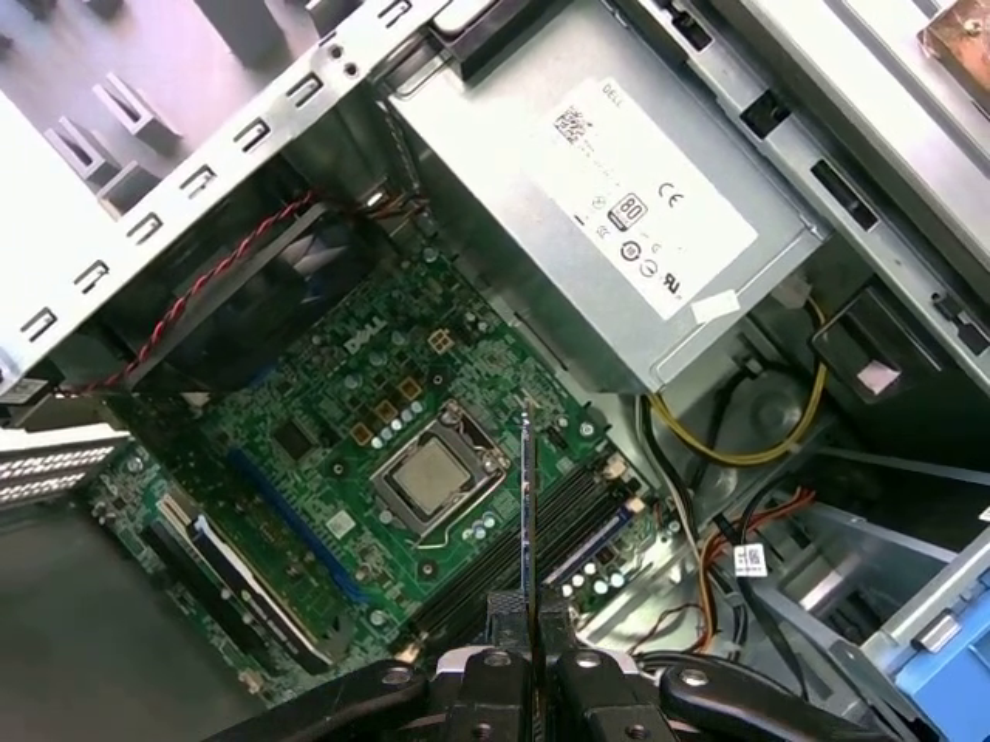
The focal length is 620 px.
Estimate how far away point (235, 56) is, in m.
0.36
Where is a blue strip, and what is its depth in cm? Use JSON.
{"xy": [238, 459], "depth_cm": 33.7}
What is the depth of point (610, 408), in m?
0.35
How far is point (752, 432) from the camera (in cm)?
35.0
